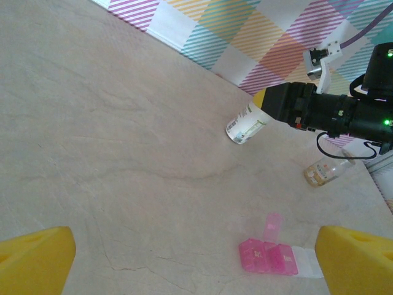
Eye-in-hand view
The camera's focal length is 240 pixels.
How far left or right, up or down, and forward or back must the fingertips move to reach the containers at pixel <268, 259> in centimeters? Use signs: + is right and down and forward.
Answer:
+10.3, +20.7, +16.0
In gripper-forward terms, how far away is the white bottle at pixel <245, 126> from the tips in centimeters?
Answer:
34.5
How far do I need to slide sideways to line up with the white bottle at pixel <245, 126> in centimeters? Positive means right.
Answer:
+9.5
